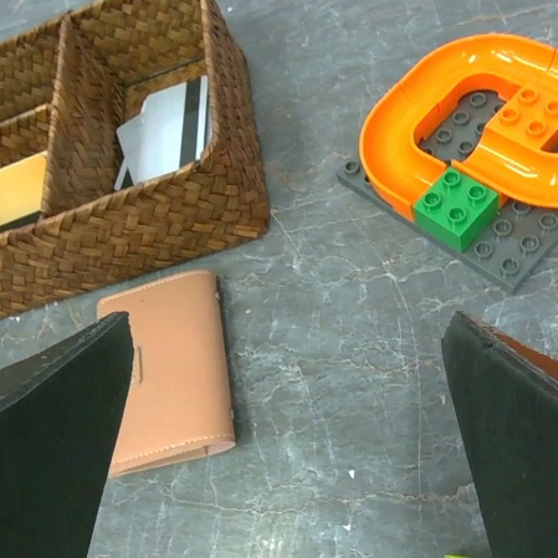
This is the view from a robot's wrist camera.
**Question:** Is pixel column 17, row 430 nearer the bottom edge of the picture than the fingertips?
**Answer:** yes

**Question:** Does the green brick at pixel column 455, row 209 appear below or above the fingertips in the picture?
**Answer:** above

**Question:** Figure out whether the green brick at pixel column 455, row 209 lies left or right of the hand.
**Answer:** right

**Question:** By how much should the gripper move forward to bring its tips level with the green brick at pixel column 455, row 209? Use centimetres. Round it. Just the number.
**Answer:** 11

